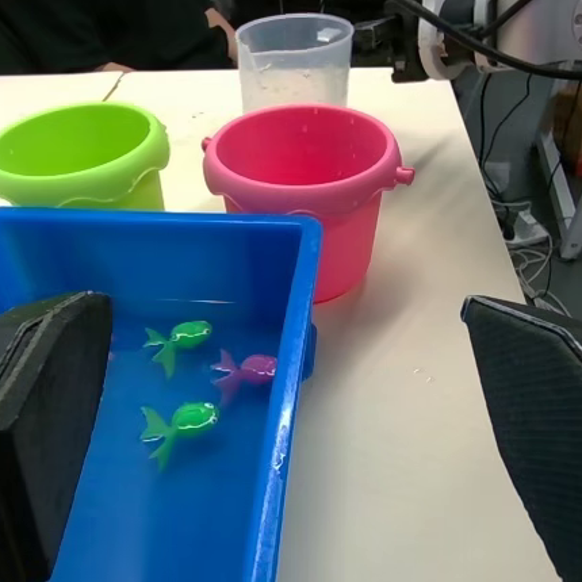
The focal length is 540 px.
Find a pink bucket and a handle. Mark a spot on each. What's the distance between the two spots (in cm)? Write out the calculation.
Pink bucket: at (320, 160), depth: about 36.4 cm
Handle: at (404, 173), depth: about 30.0 cm
Difference across the image: about 4.9 cm
Depth difference = 36.4 - 30.0 = 6.4 cm
Distance = sqrt(difference across the image^2 + depth difference^2) = sqrt(4.9^2 + 6.4^2) = 8.1 cm
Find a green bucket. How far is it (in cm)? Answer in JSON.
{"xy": [99, 173], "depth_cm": 31.4}
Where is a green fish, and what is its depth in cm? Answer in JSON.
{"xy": [192, 420], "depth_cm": 26.0}
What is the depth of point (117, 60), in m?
0.916
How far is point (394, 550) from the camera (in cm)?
22.4
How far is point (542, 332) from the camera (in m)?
0.076
